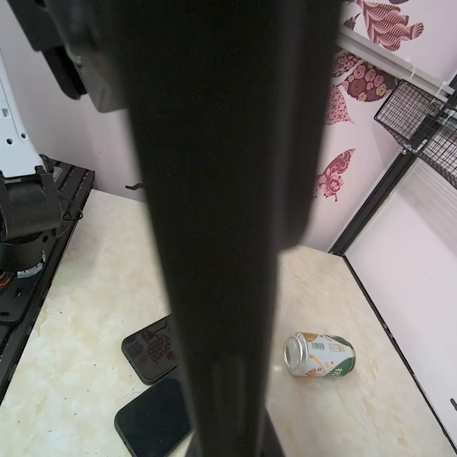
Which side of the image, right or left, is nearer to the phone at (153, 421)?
left
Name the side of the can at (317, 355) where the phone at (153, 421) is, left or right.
left
